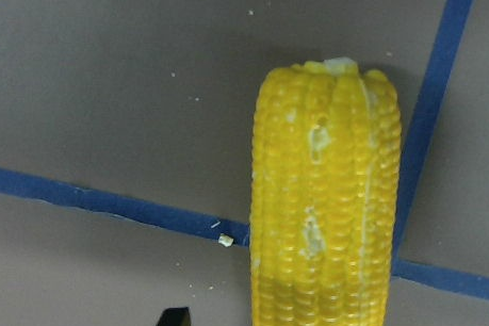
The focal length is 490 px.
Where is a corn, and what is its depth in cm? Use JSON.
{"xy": [326, 119], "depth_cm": 15.2}
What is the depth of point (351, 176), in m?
0.15
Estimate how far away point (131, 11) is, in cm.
19.0
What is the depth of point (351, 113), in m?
0.15
